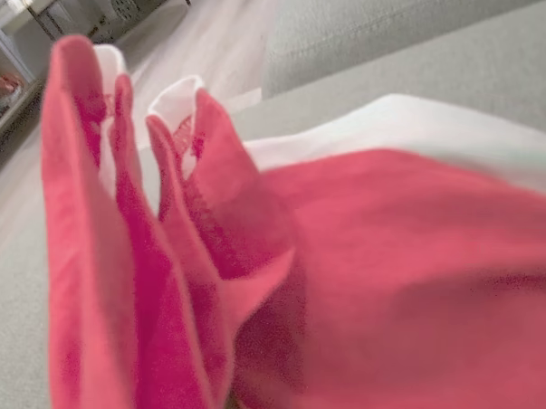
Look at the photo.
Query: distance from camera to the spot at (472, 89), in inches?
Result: Around 9.8 in.
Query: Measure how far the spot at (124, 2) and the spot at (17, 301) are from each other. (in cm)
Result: Approximately 280.4 cm.
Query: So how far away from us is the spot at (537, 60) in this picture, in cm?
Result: Maybe 24.5 cm.
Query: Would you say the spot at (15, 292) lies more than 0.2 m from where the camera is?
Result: yes
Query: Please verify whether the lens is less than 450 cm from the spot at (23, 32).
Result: yes
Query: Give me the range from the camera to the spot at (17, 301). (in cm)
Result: 30.8 cm from the camera.
